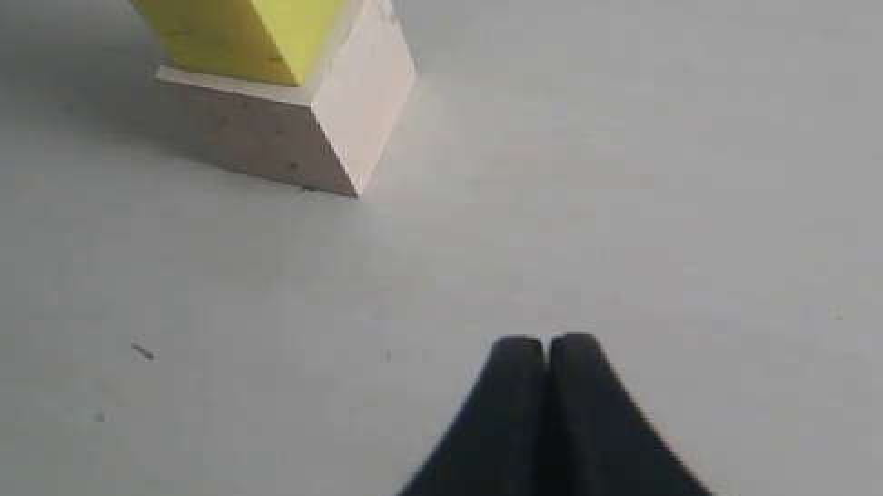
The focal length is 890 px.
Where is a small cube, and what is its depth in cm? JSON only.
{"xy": [317, 135], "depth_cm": 40.5}
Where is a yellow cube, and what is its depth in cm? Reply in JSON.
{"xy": [257, 26], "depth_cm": 35.7}
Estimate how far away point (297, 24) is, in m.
0.378
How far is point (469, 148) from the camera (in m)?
0.461
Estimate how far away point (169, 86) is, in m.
0.406
